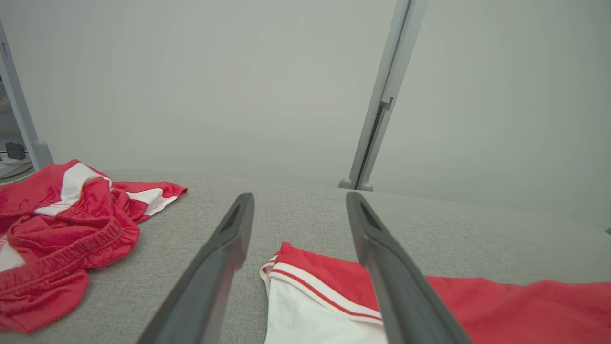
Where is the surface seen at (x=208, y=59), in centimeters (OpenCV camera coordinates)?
(-24.9, -31.8, 59.1)

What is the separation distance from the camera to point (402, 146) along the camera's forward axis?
0.70 metres

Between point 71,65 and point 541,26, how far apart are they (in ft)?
3.99

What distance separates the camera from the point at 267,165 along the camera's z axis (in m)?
0.74

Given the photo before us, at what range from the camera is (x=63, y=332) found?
16.1cm

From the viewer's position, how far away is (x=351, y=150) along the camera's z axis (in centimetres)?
71.9

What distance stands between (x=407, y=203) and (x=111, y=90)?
79.7 cm

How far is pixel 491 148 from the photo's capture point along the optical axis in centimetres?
69.8

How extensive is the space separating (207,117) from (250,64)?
0.19 meters

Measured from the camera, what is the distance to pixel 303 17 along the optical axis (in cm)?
55.1

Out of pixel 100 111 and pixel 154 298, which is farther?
pixel 100 111

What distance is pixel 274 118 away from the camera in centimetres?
66.7

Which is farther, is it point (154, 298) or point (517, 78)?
point (517, 78)

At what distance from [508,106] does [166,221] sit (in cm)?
86.4

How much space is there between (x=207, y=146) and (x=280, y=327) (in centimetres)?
63.1

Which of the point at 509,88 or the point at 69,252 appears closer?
the point at 69,252

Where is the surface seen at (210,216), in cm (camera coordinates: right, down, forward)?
(-12.2, 4.3, 30.0)

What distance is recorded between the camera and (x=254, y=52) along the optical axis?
23.05 inches

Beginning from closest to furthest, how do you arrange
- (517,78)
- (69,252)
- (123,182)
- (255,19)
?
(69,252) → (123,182) → (255,19) → (517,78)

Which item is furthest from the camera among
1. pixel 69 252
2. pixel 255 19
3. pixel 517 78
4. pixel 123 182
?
pixel 517 78

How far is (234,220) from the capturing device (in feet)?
0.28

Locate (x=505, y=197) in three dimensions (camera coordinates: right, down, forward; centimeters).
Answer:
(68.8, 4.7, 78.4)

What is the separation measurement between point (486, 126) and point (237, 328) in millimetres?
807
